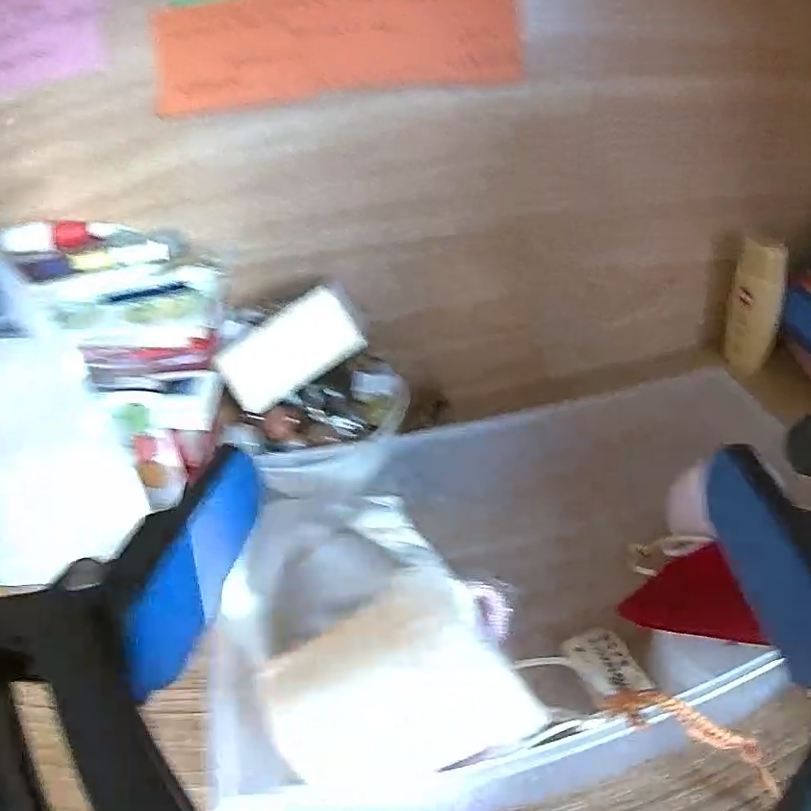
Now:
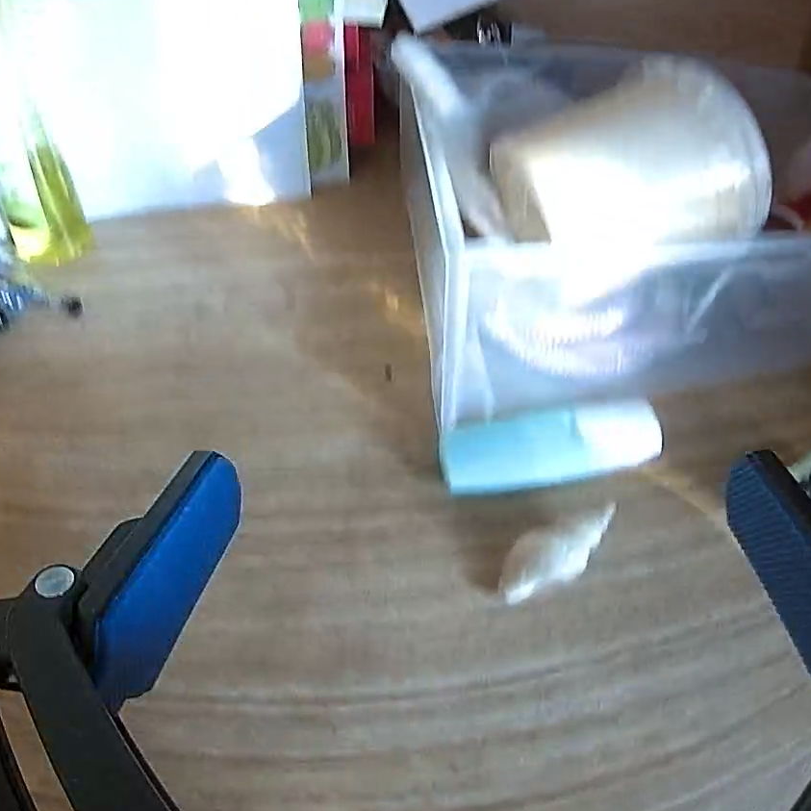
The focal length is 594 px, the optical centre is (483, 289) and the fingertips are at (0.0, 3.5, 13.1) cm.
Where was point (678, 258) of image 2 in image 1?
[454, 776]
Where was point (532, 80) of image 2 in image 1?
[329, 537]
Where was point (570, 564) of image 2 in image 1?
out of view
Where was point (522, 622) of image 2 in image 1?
out of view
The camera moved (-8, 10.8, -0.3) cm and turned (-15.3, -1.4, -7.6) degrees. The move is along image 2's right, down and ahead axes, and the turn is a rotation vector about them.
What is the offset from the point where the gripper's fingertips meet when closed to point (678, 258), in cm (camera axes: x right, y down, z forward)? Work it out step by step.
Match in image 1: (454, 776)
Lens distortion: too large to triangulate
Estimated depth ≈ 15.6 cm
Right of the camera ≈ 5.3 cm
Down from the camera ≈ -0.8 cm
Offset = (right, down, depth) - fingertips = (5.3, -0.8, 15.6) - (0.0, 3.5, 13.1) = (5.3, -4.3, 2.5) cm
Between the fingers? no
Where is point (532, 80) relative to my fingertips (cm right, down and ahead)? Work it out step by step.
Match in image 1: (329, 537)
Lens distortion: too large to triangulate
Estimated depth ≈ 22.1 cm
Right of the camera ≈ 1.9 cm
Down from the camera ≈ -8.2 cm
Offset = (right, down, depth) - fingertips = (1.9, -8.2, 22.1) - (0.0, 3.5, 13.1) = (1.9, -11.7, 9.0) cm
Between the fingers? no
